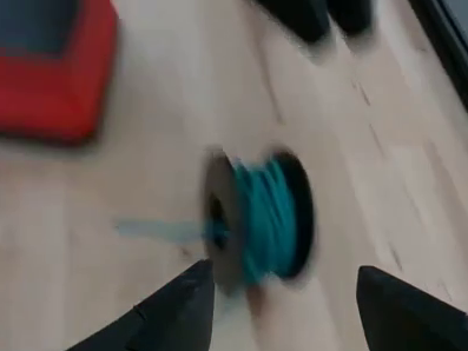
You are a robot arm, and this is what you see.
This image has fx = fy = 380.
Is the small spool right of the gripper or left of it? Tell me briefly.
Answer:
From what I can see, left.
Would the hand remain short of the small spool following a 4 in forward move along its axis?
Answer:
no
